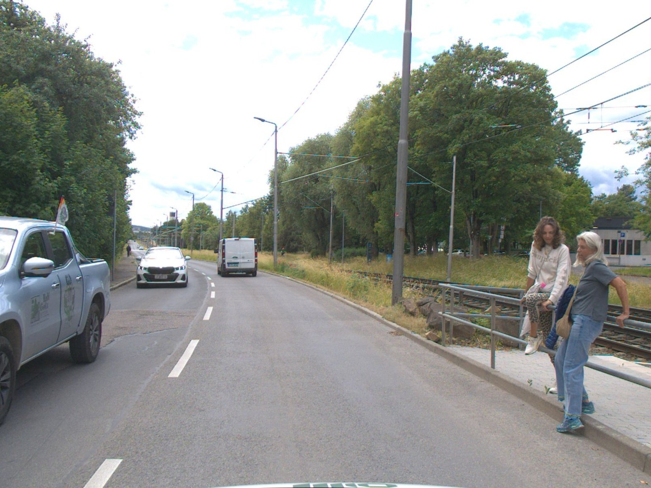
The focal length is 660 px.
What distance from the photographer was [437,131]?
46497 millimetres

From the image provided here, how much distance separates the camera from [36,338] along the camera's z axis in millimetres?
6335

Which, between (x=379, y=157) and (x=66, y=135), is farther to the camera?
(x=379, y=157)

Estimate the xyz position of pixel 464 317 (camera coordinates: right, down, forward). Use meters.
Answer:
(2.30, 1.16, 10.91)

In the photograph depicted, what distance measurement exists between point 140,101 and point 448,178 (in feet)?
77.0

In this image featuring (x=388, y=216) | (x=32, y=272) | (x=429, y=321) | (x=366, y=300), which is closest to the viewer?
(x=32, y=272)

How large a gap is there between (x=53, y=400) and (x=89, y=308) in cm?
192

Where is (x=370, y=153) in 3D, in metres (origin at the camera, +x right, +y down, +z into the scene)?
(4.14, -7.84, 60.01)

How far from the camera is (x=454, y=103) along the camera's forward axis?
48079mm

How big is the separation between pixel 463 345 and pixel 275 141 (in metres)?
30.9

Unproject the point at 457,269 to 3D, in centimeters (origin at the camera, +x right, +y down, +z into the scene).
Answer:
(964, 176, 4802)

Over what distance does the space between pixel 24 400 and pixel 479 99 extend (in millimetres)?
46874

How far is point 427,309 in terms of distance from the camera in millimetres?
12118

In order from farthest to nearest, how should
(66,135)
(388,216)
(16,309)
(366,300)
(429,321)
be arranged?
(388,216) → (66,135) → (366,300) → (429,321) → (16,309)

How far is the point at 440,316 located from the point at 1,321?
7.11m

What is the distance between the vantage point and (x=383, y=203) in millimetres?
59771

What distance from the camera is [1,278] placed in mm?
6006

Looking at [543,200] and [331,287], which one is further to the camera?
[543,200]

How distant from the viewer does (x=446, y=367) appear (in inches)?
335

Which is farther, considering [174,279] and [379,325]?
[174,279]

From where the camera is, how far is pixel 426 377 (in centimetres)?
785

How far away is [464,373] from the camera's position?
8.14 metres

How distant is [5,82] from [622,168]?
25.0m
